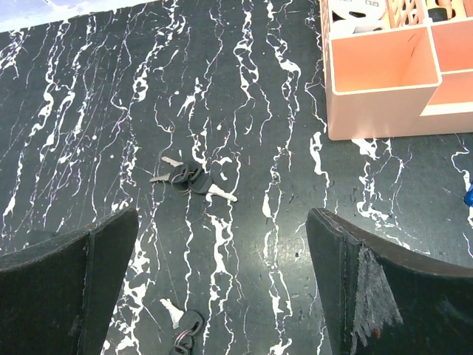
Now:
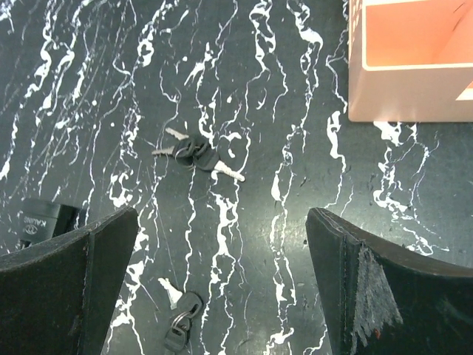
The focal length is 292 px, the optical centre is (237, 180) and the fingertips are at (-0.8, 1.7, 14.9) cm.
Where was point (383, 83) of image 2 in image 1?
[354, 105]
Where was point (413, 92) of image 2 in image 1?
[382, 111]
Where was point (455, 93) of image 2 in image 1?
[419, 110]
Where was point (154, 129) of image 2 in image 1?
[150, 158]
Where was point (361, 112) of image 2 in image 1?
[339, 132]
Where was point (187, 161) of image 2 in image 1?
[183, 185]
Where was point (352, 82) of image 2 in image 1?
[329, 105]
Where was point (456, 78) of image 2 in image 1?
[418, 97]
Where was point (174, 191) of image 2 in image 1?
[171, 215]
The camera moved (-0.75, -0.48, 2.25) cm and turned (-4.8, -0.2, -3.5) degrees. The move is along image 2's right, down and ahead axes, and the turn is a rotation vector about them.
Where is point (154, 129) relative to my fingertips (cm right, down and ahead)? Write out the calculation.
Same point in image 1: (150, 158)
Lens distortion: small
With the camera's turn undone = (150, 158) rotated by (4.8, 0.2, 3.5) degrees = (152, 128)
Disparity in x = 152 - 154 = -2 px, too small to triangulate
Depth by eye ≈ 35.5 cm
Right of the camera = (x - centre x) · depth / focal length = (154 - 237) · 35.5 / 292 = -10.1 cm
Down from the camera = (y - centre y) · depth / focal length = (129 - 180) · 35.5 / 292 = -6.2 cm
Offset = (right, down, depth) - fingertips = (-10.1, -6.2, 35.5) - (-0.8, 1.7, 14.9) = (-9.3, -7.9, 20.6) cm
Between the fingers? no
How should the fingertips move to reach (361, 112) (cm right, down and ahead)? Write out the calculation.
Same point in image 1: (339, 132)
Lens distortion: small
With the camera's turn undone = (339, 132) rotated by (4.8, 0.2, 3.5) degrees = (345, 113)
Disparity in x = 345 - 361 = -16 px
Pixels from centre = 345 - 237 = 108 px
Depth = (focal length · move right - pixels from centre · move ahead) / disparity = (292 · (-0.75) - 108 · 2.25) / (-16) = (-219 - 243) / (-16) = -462 / (-16) = 28.9 cm
Right of the camera = (x - centre x) · depth / focal length = (361 - 237) · 28.9 / 292 = 12.3 cm
Down from the camera = (y - centre y) · depth / focal length = (112 - 180) · 28.9 / 292 = -6.7 cm
Offset = (right, down, depth) - fingertips = (12.3, -6.7, 28.9) - (-0.8, 1.7, 14.9) = (13.1, -8.4, 14.0) cm
Between the fingers? no
